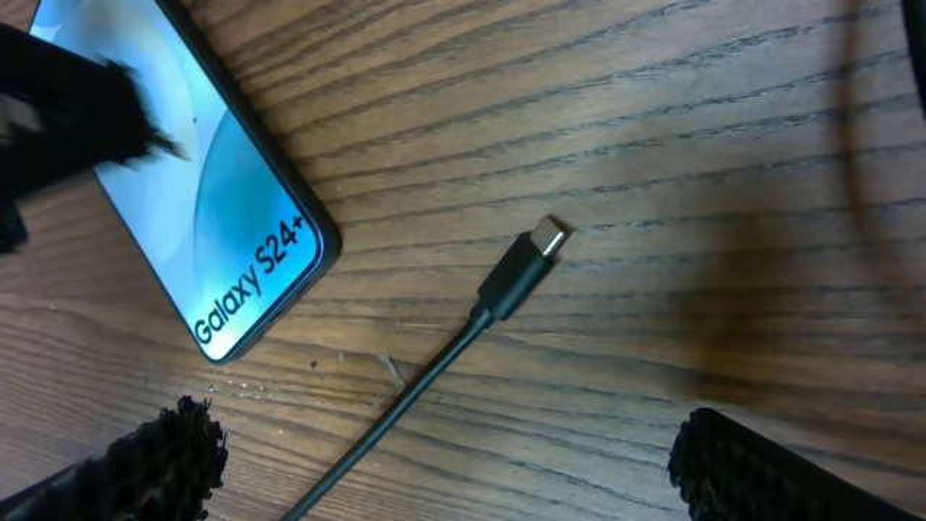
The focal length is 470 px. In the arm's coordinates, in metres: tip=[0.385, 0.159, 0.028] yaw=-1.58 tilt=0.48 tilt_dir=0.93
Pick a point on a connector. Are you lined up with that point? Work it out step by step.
Connector: pixel (518, 272)
Spot straight below the gripper: (509, 370)
Gap right in the picture ≈ 0.003 m
Gap up in the picture ≈ 0.028 m
Picture right, in the arm's axes = (cos(yaw), sin(yaw)) = (cos(-1.58), sin(-1.58)) = (-0.009, -1.000)
Picture up, in the arm's axes = (-sin(yaw), cos(yaw)) = (1.000, -0.009)
Move = gap right · picture right + gap up · picture up = 0.003 · (-0.009, -1.000) + 0.028 · (1.000, -0.009) = (0.028, -0.003) m
Goal = tip + move = (0.385, 0.159) + (0.028, -0.003) = (0.413, 0.156) m
Distance to move = √(0.028² + (-0.003)²) = 0.028 m
Lined up (within 0.02 m)? 0.028 ≥ 0.02, so no
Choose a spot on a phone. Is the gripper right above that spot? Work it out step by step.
Phone: pixel (226, 219)
Spot straight below the gripper: (509, 370)
Gap right in the picture ≈ -0.094 m
Gap up in the picture ≈ 0.037 m
Picture right, in the arm's axes = (cos(yaw), sin(yaw)) = (cos(-1.58), sin(-1.58)) = (-0.009, -1.000)
Picture up, in the arm's axes = (-sin(yaw), cos(yaw)) = (1.000, -0.009)
Move = gap right · picture right + gap up · picture up = -0.094 · (-0.009, -1.000) + 0.037 · (1.000, -0.009) = (0.038, 0.094) m
Goal = tip + move = (0.385, 0.159) + (0.038, 0.094) = (0.423, 0.253) m
Distance to move = √(0.038² + 0.094²) = 0.101 m
Lined up (within 0.02 m)? 0.101 ≥ 0.02, so no
